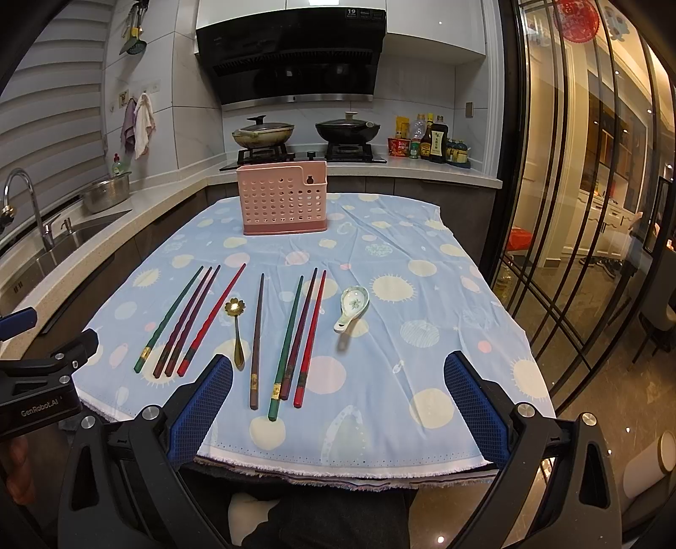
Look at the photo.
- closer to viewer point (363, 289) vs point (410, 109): Point (363, 289)
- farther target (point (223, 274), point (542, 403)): Point (223, 274)
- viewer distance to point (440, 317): 13 inches
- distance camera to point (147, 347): 10 inches
